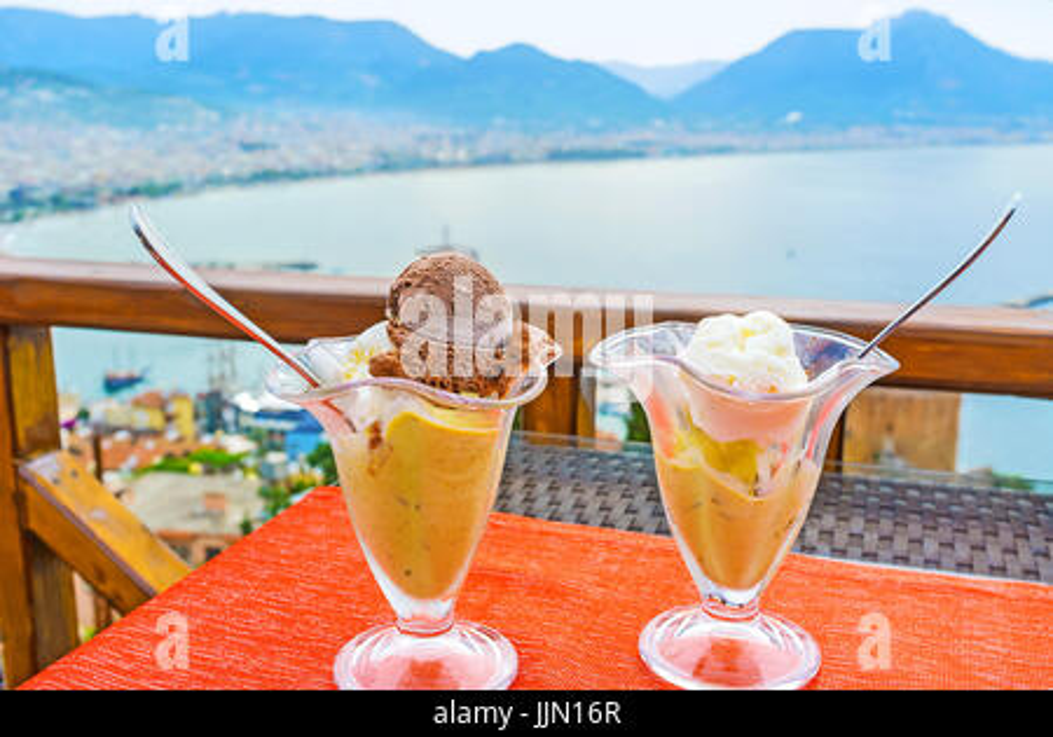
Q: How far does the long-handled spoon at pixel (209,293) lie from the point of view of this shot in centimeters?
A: 56.4
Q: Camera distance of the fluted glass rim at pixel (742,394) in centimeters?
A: 54.9
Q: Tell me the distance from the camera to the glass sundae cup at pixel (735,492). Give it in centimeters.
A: 58.1
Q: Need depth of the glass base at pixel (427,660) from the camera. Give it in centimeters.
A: 59.5
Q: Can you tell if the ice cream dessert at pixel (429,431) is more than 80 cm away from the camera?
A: No
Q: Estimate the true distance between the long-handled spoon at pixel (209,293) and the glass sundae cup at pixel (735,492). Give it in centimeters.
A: 22.4
